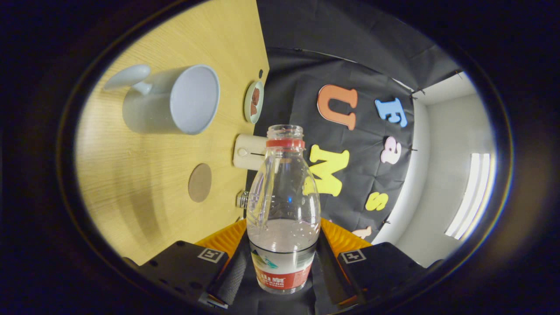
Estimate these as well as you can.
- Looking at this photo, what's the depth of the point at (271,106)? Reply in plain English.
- About 76.4 centimeters from the camera.
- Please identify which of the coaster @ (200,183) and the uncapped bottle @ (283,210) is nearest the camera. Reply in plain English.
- I'd say the uncapped bottle.
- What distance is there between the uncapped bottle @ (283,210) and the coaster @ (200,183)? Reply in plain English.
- They're about 28.1 centimeters apart.
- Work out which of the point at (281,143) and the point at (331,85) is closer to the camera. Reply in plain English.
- It's the point at (281,143).
